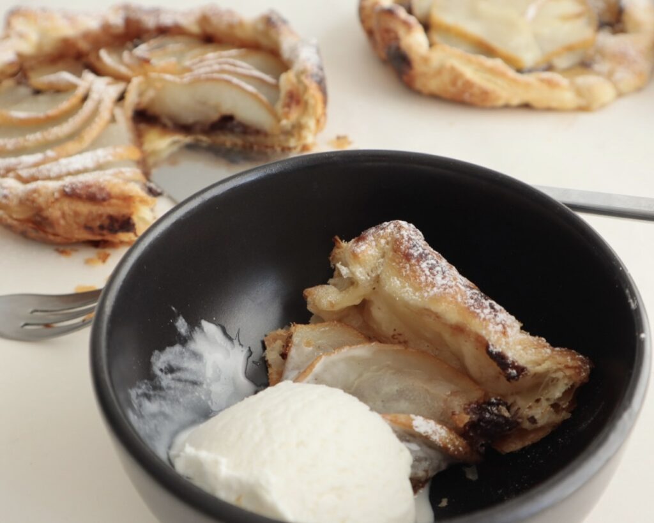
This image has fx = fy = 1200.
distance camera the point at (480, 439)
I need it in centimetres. 30.8
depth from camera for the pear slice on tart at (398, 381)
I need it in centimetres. 31.7
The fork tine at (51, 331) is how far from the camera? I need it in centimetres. 38.7
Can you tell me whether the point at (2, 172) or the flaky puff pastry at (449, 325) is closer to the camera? flaky puff pastry at (449, 325)
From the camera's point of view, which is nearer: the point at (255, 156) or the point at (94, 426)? point at (94, 426)
